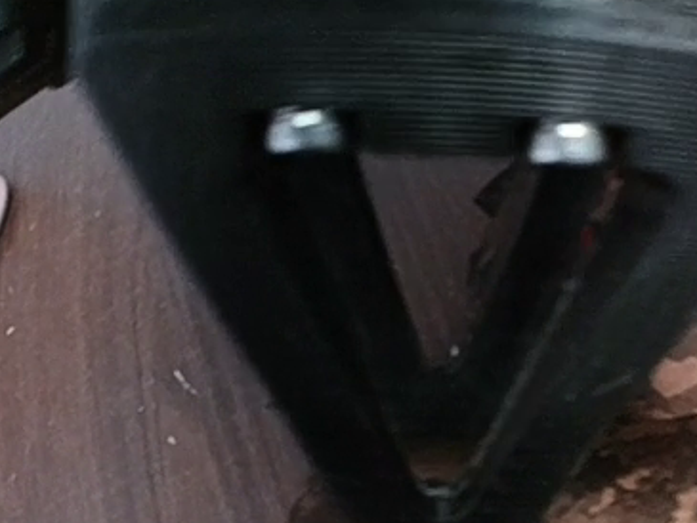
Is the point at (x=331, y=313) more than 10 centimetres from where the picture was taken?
no
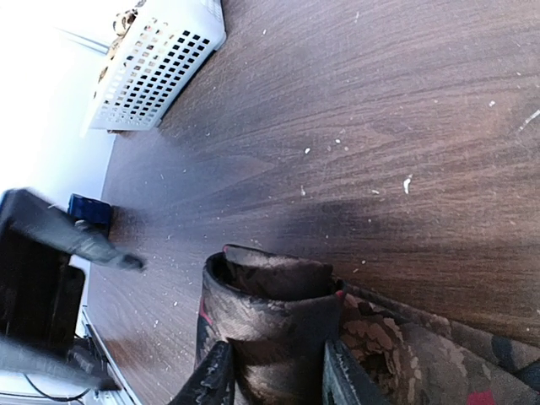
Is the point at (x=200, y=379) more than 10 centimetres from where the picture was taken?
no
